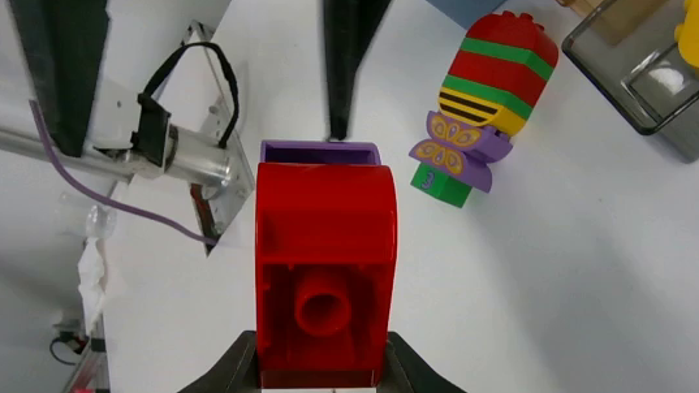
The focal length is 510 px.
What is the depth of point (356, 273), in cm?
12.2
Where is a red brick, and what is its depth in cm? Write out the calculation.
Location: (324, 273)
Edge pixels: (255, 265), (394, 267)
Apparent span = √((394 - 255)² + (267 - 265)²) = 139 px
Actual span ≈ 3.2 cm
Depth = focal length × actual span / apparent span = 510 × 3.2 / 139 = 11.7 cm
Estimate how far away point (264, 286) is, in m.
0.12
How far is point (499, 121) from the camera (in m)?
0.35
